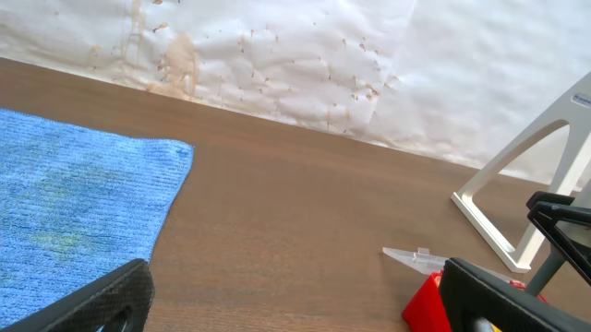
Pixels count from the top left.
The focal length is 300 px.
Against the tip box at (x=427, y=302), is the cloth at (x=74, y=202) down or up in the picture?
Up.
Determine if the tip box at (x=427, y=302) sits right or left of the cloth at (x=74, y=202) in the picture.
Right.
